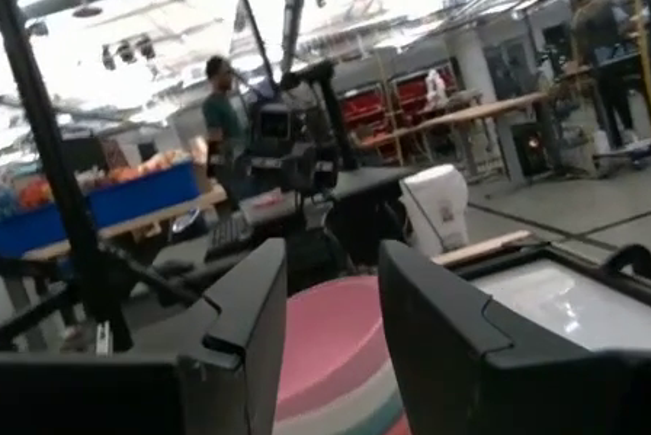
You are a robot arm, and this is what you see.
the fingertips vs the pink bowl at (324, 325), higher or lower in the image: higher
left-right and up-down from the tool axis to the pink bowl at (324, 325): right: 0.023 m, then down: 0.206 m
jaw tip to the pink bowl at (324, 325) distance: 0.320 m
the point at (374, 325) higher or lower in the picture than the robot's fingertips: lower
